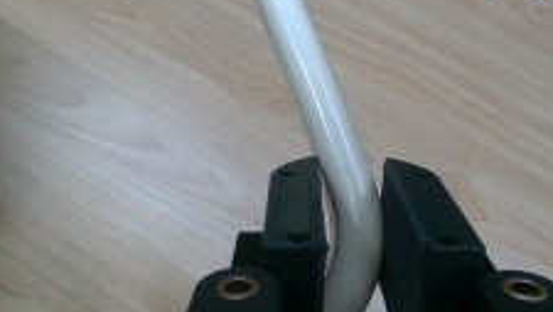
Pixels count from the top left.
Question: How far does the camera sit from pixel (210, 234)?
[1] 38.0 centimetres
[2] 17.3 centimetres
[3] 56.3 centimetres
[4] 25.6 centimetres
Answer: 4

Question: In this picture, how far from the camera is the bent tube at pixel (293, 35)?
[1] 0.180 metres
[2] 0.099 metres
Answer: 2

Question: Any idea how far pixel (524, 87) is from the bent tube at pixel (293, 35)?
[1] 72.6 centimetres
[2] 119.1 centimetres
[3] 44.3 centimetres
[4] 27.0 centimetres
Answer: 4

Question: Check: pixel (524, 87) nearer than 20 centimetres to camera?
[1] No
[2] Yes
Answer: 1

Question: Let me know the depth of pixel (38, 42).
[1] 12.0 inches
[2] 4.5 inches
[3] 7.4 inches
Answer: 1

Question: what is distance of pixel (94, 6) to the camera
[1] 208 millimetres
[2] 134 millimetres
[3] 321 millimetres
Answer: 3

